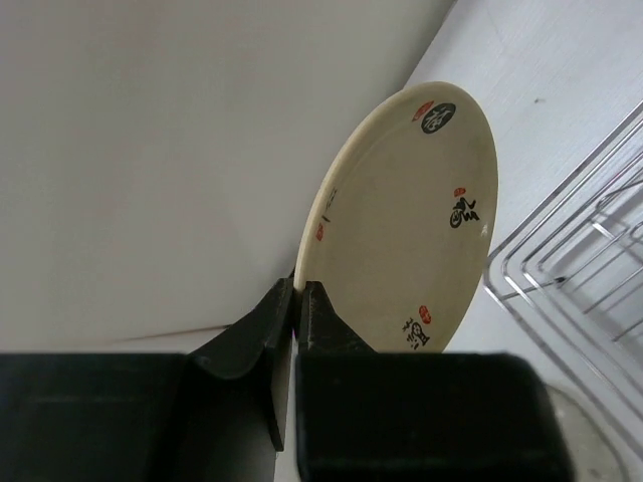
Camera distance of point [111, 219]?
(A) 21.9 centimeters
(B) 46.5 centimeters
(B) 46.5 centimeters
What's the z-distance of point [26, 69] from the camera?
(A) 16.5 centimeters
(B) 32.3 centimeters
(B) 32.3 centimeters
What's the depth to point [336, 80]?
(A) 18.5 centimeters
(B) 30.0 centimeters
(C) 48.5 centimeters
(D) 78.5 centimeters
(C) 48.5 centimeters
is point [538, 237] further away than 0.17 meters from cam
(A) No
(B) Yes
(B) Yes
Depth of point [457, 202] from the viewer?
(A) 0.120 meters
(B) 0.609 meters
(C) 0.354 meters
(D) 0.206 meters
(D) 0.206 meters
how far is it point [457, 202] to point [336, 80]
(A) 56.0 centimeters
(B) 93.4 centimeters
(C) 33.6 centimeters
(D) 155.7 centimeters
(C) 33.6 centimeters
